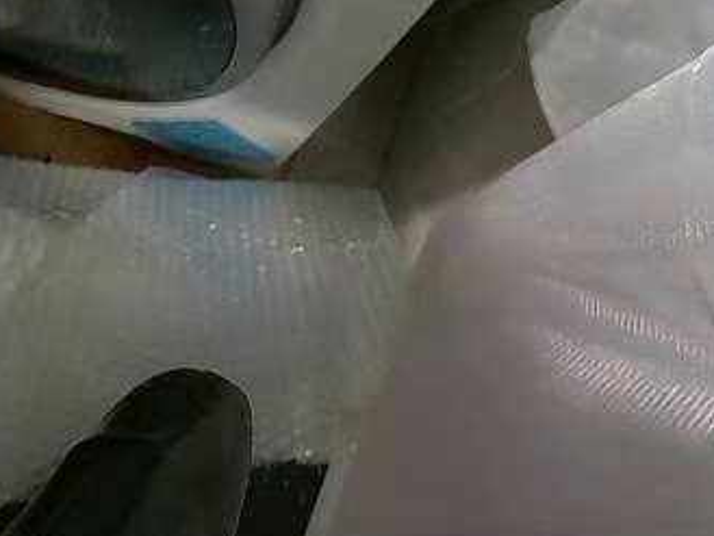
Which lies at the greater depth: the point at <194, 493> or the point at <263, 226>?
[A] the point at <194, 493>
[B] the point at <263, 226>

[B]

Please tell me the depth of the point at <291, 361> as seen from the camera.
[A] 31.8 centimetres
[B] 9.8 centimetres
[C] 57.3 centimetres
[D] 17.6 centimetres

[C]

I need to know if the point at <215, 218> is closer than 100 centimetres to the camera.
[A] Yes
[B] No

[A]

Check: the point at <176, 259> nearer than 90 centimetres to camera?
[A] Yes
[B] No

[A]

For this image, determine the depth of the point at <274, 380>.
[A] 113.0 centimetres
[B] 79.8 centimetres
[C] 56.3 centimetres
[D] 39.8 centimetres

[C]

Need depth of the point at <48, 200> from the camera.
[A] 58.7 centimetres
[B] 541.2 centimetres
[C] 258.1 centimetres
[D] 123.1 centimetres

[A]

